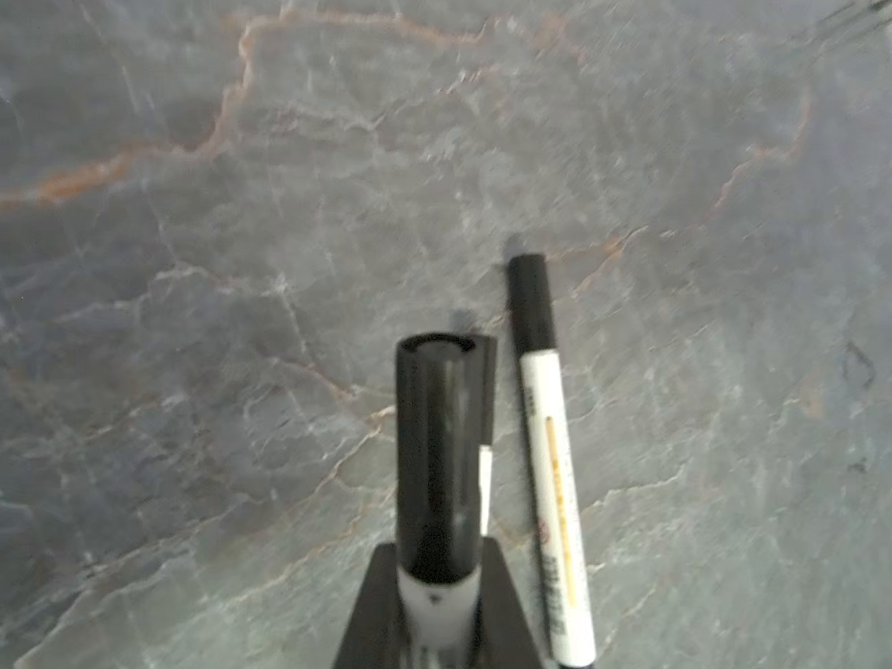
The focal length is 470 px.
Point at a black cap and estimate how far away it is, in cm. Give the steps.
Location: (529, 280)
Edge pixels: (523, 254), (537, 350)
Apparent size = √((537 - 523)² + (350 - 254)²) = 97 px
Real size ≈ 3.4 cm
Depth = focal length · real size / apparent size = 470 · 3.4 / 97 = 16.5 cm
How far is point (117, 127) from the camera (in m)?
0.12
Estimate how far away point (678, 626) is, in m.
0.20
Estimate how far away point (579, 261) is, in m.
0.20
